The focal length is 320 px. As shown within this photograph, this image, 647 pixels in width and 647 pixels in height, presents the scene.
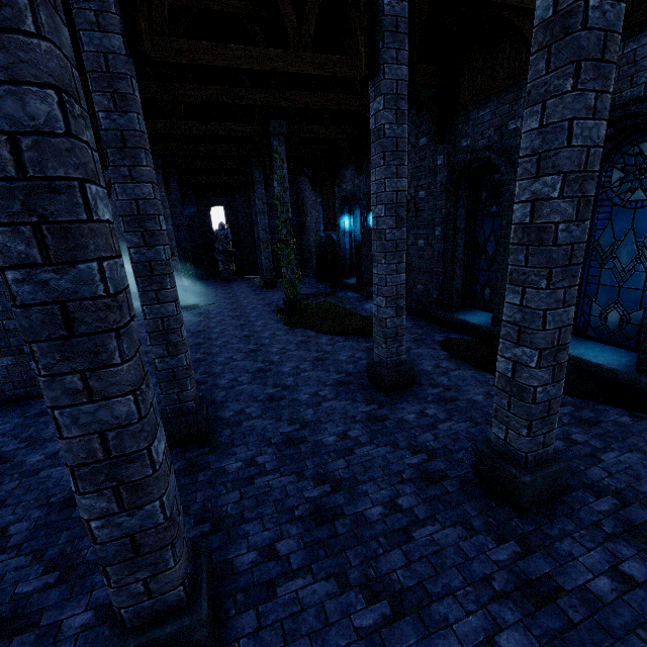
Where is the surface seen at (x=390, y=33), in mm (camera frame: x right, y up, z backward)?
(1016, 4379, -4891)

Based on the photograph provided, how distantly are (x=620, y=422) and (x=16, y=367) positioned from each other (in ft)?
37.7

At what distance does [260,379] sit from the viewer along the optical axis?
7.47 meters

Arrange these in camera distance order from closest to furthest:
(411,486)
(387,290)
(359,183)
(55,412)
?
(55,412), (411,486), (387,290), (359,183)

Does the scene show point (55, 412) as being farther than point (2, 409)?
No

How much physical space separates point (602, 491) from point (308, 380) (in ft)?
16.5

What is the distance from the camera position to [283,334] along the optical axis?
10641mm

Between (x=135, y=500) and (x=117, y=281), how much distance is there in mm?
1456

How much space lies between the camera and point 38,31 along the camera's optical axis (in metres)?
1.49

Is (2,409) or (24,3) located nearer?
(24,3)

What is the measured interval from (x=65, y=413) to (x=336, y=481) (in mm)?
3350

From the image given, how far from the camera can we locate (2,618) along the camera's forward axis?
118 inches

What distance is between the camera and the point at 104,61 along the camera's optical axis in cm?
385

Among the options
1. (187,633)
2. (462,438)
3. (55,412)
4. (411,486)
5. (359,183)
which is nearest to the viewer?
(55,412)

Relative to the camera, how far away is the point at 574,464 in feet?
14.3

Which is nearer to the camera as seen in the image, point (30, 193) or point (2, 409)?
point (30, 193)

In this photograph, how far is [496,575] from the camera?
3.06m

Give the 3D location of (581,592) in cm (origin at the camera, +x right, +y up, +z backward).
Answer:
(230, -240, -288)

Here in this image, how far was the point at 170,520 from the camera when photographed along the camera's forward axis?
2340 mm

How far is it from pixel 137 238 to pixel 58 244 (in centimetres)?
305

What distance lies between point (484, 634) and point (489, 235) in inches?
325

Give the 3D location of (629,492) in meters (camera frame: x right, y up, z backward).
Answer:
(3.65, -2.02, -3.86)

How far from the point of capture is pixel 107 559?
221 centimetres
